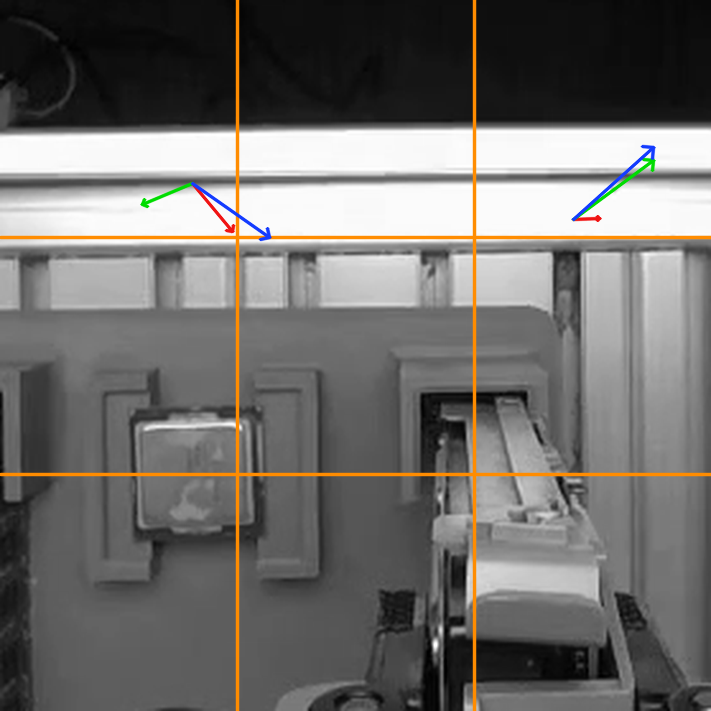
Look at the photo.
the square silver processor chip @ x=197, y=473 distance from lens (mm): 281
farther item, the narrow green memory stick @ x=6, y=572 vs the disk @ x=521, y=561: narrow green memory stick
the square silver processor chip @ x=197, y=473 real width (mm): 35
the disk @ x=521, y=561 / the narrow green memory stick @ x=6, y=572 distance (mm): 195
